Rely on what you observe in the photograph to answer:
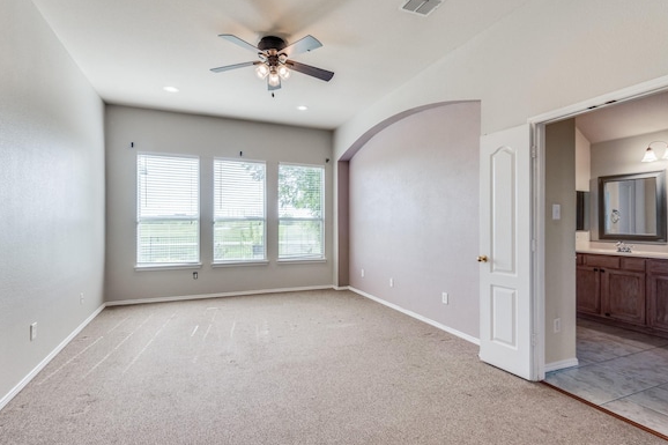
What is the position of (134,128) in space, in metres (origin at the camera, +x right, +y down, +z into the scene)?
(-3.13, -1.47, 5.21)

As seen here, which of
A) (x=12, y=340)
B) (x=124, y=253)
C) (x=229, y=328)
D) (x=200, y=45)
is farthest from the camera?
(x=124, y=253)

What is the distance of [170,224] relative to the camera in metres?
5.43

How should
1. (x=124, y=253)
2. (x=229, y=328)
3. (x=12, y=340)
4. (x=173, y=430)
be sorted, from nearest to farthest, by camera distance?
(x=173, y=430), (x=12, y=340), (x=229, y=328), (x=124, y=253)

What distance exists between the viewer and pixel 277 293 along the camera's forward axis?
601 centimetres

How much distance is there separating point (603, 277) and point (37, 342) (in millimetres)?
6170

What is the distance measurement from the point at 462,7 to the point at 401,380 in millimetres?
3080

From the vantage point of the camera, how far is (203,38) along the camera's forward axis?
10.5ft

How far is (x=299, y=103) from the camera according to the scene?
16.5 ft

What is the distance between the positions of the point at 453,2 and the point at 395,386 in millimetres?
3072

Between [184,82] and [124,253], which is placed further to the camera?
[124,253]

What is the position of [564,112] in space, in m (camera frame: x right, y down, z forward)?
(1.67, -0.80, 2.48)

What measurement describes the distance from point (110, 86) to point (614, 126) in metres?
6.65

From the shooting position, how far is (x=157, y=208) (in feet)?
17.5

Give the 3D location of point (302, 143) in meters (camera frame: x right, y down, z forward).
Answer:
(-0.60, -1.48, 6.31)

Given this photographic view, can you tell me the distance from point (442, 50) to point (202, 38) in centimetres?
237

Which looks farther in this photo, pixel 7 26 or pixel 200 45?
pixel 200 45

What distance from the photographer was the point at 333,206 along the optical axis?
6.51 metres

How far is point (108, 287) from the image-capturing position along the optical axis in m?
5.05

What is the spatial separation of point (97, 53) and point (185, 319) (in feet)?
10.6

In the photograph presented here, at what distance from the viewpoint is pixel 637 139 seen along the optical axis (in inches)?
177

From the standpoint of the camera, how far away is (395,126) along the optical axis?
16.3ft

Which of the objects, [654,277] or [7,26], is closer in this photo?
[7,26]
